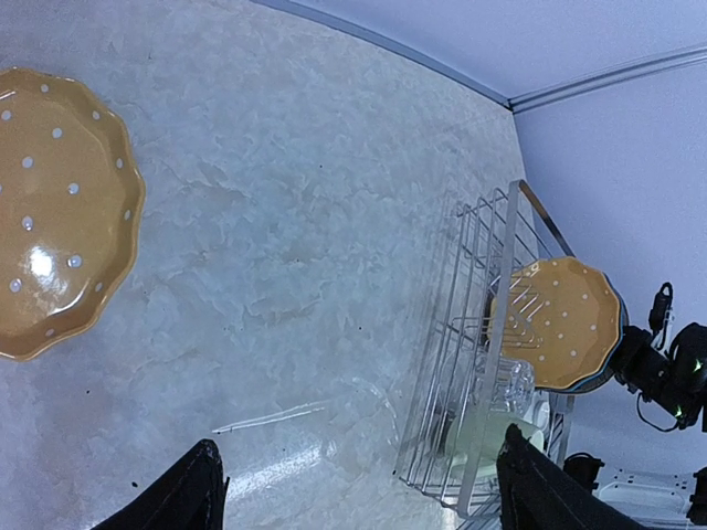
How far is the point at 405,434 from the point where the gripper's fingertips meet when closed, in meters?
0.365

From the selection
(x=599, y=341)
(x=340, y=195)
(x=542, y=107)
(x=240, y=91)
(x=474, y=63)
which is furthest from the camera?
(x=542, y=107)

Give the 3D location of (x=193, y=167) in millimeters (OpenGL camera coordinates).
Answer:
(-130, 80, -291)

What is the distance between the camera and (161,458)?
0.245 metres

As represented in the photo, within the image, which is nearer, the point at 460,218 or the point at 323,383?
the point at 323,383

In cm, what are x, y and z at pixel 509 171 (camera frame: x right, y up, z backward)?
(29.6, 18.0, -69.1)

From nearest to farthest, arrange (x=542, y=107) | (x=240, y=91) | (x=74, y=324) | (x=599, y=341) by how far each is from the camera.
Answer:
1. (x=74, y=324)
2. (x=240, y=91)
3. (x=599, y=341)
4. (x=542, y=107)

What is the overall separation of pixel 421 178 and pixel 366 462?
348 mm

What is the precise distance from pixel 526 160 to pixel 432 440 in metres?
0.651

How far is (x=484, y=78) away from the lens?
68.1 cm

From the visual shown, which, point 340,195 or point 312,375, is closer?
point 312,375

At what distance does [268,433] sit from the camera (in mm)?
310

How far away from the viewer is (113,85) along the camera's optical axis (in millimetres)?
244

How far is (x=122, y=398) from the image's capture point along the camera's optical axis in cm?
23.4

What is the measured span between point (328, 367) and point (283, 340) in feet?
0.184

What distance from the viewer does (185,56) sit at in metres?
0.288

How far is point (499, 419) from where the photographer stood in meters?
0.386

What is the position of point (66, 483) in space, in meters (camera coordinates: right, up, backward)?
(-0.203, -0.153, -0.192)

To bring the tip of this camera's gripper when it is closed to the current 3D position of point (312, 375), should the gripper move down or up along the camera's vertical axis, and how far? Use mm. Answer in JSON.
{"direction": "down", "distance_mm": 50}

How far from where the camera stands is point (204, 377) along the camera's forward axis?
28.0 centimetres

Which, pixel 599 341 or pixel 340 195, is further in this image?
pixel 599 341

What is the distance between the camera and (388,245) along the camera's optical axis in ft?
1.425

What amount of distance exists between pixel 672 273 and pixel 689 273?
0.039 metres

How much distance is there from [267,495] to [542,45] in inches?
29.56

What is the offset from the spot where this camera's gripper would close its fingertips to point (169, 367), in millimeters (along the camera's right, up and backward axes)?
(-139, -25, -168)

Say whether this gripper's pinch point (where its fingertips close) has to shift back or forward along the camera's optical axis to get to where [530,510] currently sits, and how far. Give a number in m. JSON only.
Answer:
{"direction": "back", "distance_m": 0.022}

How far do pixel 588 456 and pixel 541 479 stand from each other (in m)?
0.713
